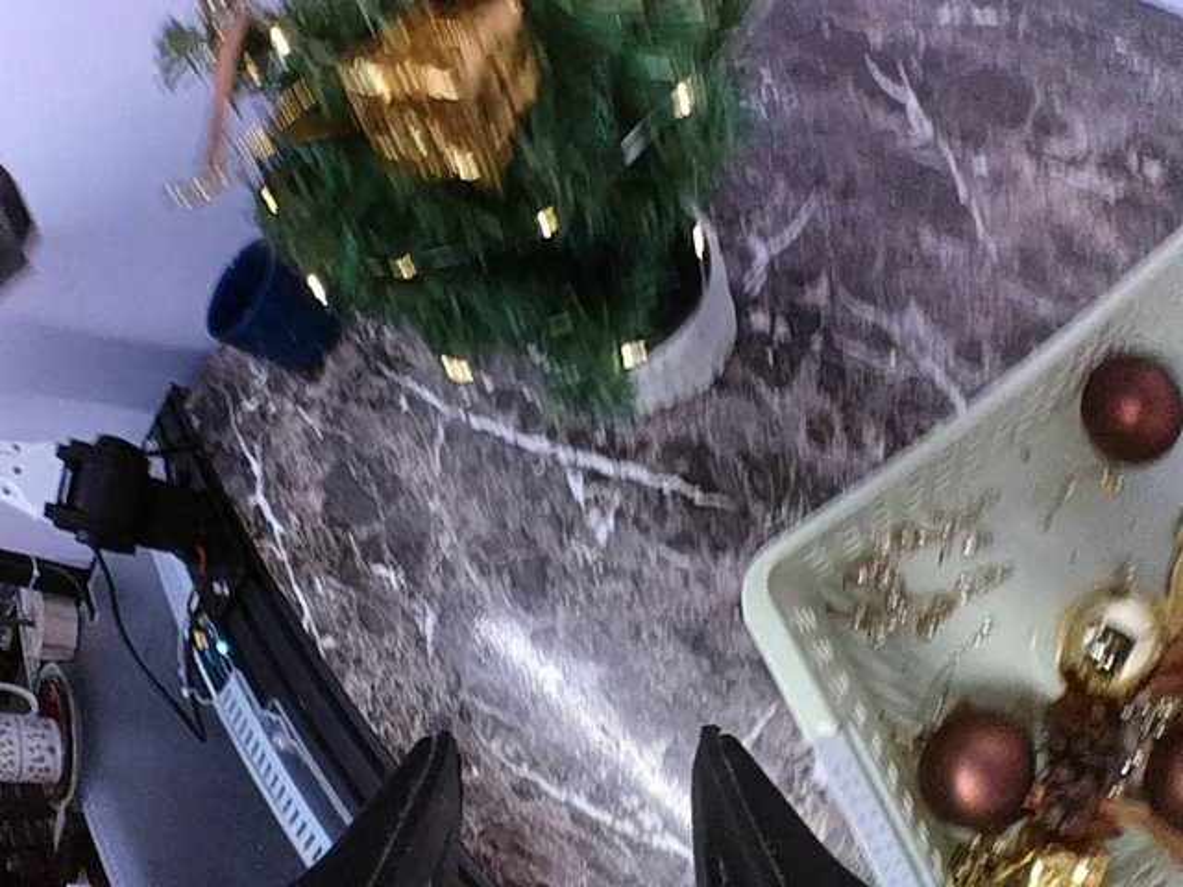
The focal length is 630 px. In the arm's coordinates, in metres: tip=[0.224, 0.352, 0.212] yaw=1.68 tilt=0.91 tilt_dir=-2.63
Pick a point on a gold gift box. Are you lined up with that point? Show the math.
Gold gift box: pixel (440, 91)
Spot straight below the gripper: (776, 700)
Gap right in the image ~ -0.010 m
Gap up in the image ~ 0.119 m
Image right, in the arm's axes = (cos(yaw), sin(yaw)) = (cos(1.68), sin(1.68)) = (-0.109, 0.994)
Image up, in the arm's axes = (-sin(yaw), cos(yaw)) = (-0.994, -0.109)
Move = gap right * image right + gap up * image up = -0.010 * (-0.109, 0.994) + 0.119 * (-0.994, -0.109) = (-0.117, -0.023) m
Target = tip + move = (0.224, 0.352) + (-0.117, -0.023) = (0.107, 0.329) m
Length of the move = sqrt((-0.117)**2 + (-0.023)**2) = 0.119 m
Lined up (within 0.02 m)? 0.119 >= 0.02, so no
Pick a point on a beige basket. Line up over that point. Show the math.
Beige basket: pixel (1017, 444)
Spot straight below the gripper: (776, 700)
Gap right in the image ~ 0.125 m
Gap up in the image ~ 0.099 m
Image right, in the arm's axes = (cos(yaw), sin(yaw)) = (cos(1.68), sin(1.68)) = (-0.109, 0.994)
Image up, in the arm's axes = (-sin(yaw), cos(yaw)) = (-0.994, -0.109)
Move = gap right * image right + gap up * image up = 0.125 * (-0.109, 0.994) + 0.099 * (-0.994, -0.109) = (-0.112, 0.113) m
Target = tip + move = (0.224, 0.352) + (-0.112, 0.113) = (0.112, 0.465) m
Length of the move = sqrt((-0.112)**2 + 0.113**2) = 0.159 m
Lined up to begin with (within 0.02 m)? 0.159 >= 0.02, so no
